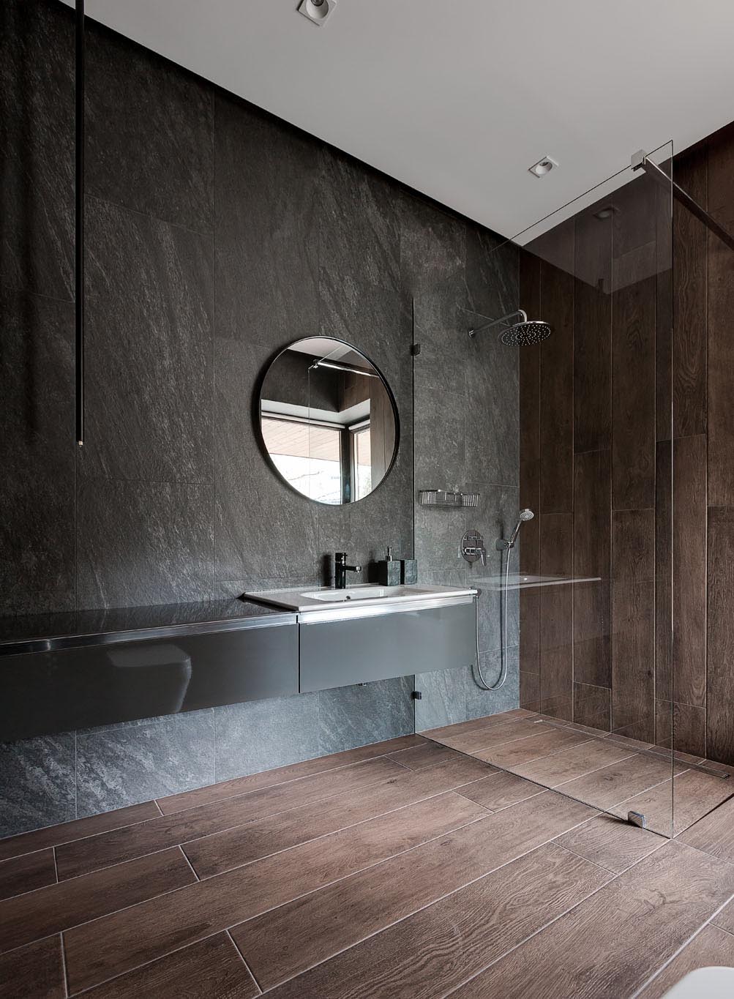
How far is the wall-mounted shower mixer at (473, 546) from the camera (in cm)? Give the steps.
Edges: (471, 531), (471, 564)
Physical size ~ 16.3 cm
Size in the image = 564 - 531 = 33 px
Focal length ~ 570 px
Depth = focal length * physical size / size in the image = 570 * 16.3 / 33 = 281.5 cm
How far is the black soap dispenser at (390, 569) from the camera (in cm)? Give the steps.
Edges: (388, 546), (389, 586)
Physical size ~ 19.5 cm
Size in the image = sqrt((389 - 388)**2 + (586 - 546)**2) = 40 px
Depth = focal length * physical size / size in the image = 570 * 19.5 / 40 = 277.9 cm
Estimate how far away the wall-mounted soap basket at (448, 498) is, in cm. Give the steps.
Edges: (418, 497), (478, 501)
Physical size ~ 31.0 cm
Size in the image = sqrt((478 - 418)**2 + (501 - 497)**2) = 60 px
Depth = focal length * physical size / size in the image = 570 * 31.0 / 60 = 294.5 cm
